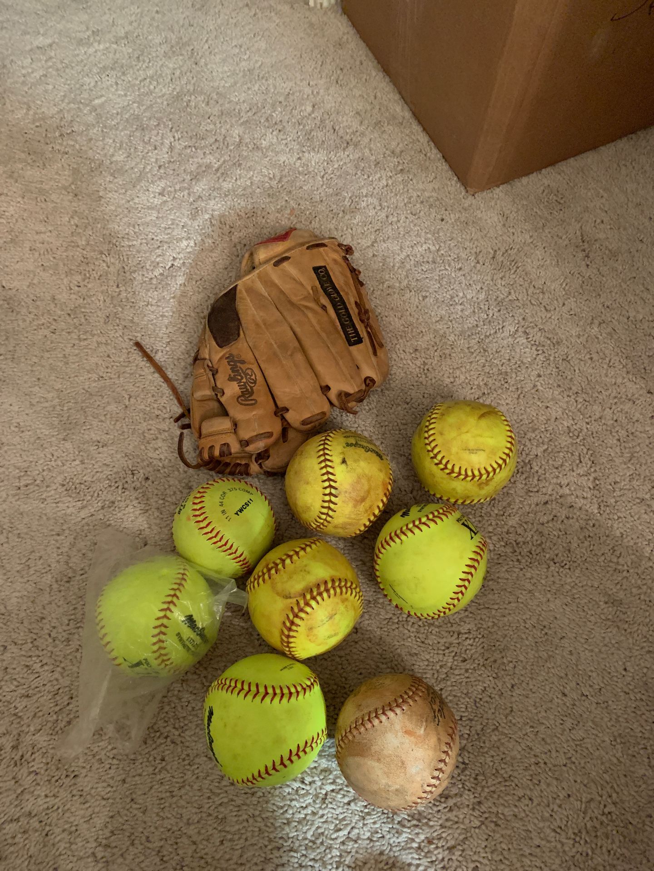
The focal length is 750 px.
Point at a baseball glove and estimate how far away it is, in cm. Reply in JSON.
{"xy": [280, 354], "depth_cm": 69.7}
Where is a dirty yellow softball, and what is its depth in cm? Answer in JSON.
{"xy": [304, 598], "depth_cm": 57.7}
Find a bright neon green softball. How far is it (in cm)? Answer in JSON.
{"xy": [265, 719], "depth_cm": 55.0}
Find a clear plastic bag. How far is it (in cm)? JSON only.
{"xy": [140, 637], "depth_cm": 58.1}
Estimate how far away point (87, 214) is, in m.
0.814
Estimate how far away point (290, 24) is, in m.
0.932
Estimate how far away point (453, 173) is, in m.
0.846
